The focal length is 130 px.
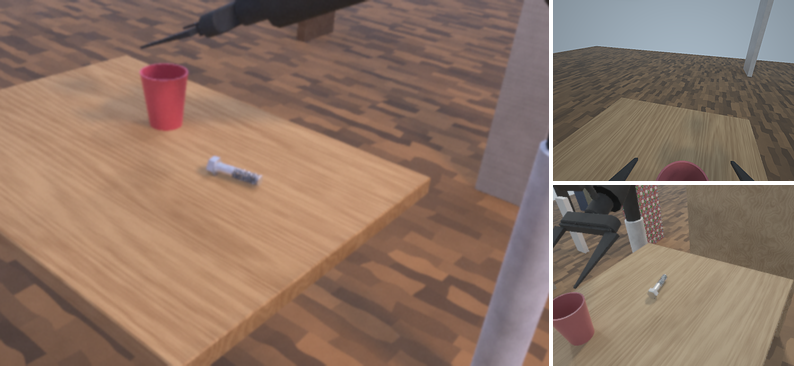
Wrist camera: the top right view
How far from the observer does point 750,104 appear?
5.345 ft

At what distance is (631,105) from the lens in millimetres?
521

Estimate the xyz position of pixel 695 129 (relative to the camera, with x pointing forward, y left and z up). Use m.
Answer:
(0.405, -0.068, -0.120)

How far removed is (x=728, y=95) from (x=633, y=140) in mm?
1712

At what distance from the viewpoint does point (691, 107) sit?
1574 mm

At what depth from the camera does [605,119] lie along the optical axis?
44.8 centimetres

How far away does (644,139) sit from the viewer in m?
0.369

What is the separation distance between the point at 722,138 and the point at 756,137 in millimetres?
1024

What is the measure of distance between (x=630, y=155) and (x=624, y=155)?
14 mm

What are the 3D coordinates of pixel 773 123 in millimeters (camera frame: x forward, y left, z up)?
(1303, -1046, -345)

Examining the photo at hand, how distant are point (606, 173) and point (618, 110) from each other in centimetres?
23.3

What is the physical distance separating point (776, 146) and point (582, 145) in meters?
1.347

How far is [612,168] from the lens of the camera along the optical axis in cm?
30.0

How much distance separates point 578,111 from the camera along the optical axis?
1.515m

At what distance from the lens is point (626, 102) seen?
541mm

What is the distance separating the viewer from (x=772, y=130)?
47.81 inches

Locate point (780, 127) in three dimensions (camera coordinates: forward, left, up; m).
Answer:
(1.256, -1.083, -0.370)
